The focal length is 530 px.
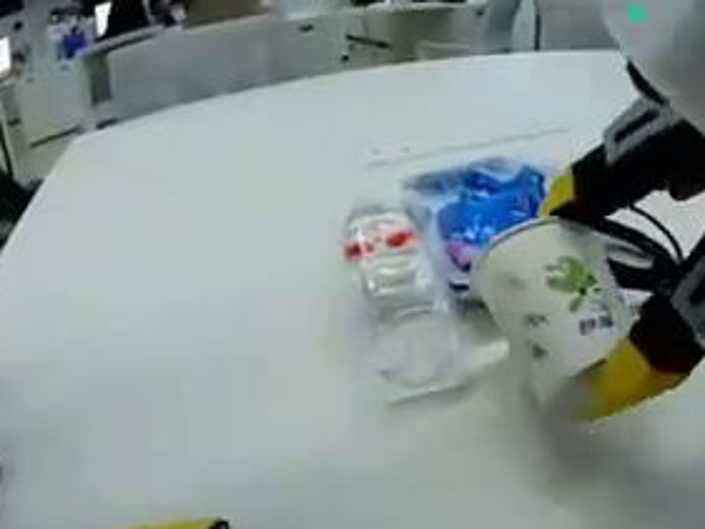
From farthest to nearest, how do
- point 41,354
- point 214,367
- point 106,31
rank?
point 106,31 > point 41,354 > point 214,367

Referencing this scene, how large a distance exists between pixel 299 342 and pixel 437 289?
0.093m

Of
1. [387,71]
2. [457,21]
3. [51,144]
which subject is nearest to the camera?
[387,71]

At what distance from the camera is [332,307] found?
360 mm

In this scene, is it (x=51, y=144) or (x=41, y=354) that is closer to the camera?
(x=41, y=354)

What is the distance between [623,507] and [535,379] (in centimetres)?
7.2

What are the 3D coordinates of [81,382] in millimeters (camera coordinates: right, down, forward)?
(-190, 75, 323)

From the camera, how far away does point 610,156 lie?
218 millimetres

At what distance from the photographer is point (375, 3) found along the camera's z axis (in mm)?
3396

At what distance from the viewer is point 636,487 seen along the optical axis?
7.87 inches

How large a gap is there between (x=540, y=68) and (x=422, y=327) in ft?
2.913

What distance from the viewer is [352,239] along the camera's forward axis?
33.4 cm

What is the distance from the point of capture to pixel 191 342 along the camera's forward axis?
34.7 centimetres

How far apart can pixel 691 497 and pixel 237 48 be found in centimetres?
119.9

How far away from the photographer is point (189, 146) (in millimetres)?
756

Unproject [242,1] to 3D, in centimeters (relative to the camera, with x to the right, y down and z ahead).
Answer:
(-64.0, -134.7, 249.0)

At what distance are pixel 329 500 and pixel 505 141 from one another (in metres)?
0.504

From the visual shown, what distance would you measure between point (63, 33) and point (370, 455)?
5578mm

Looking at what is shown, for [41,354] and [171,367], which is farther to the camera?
[41,354]

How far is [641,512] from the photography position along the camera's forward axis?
7.40 inches

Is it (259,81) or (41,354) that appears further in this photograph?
(259,81)

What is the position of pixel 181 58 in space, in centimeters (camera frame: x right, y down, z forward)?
(-40.6, -45.5, 109.7)

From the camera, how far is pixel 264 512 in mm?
225
